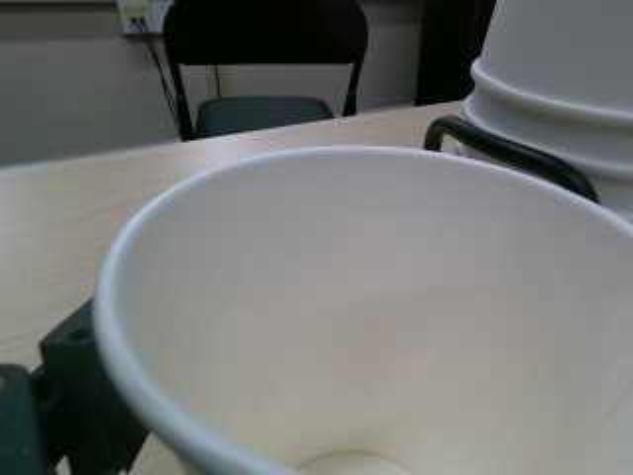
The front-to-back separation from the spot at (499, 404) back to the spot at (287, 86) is 152.4 cm.
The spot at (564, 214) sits 8.6 cm from the camera.
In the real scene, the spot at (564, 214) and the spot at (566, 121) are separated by 4.1 cm, point to point.
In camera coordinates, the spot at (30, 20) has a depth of 121.5 cm.
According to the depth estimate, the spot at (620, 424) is 6.9 cm from the camera.
